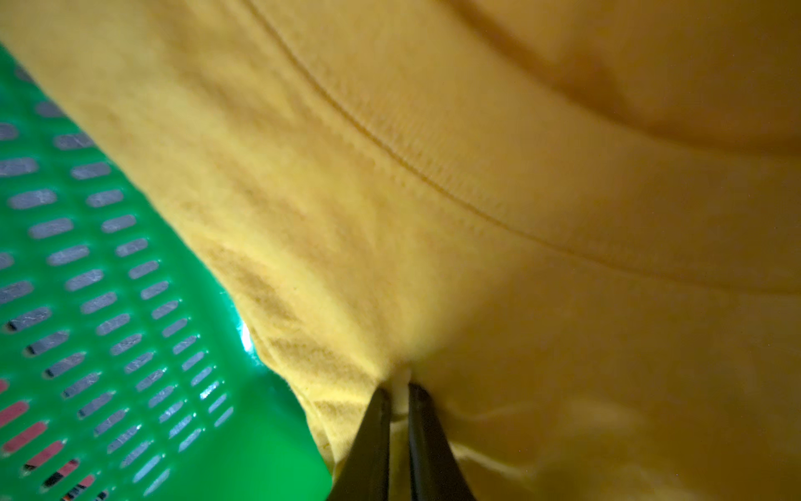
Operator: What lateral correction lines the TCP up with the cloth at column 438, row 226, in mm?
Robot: 10 millimeters right.
